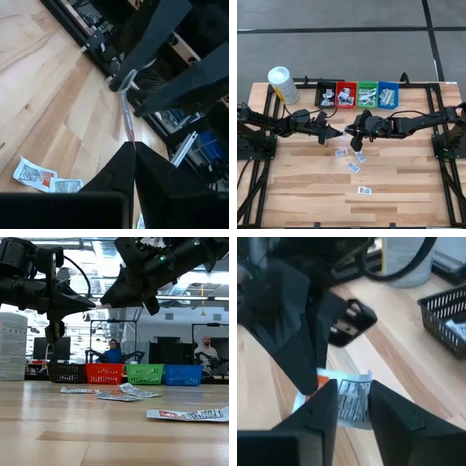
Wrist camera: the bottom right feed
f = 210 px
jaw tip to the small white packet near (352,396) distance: 0.6 cm
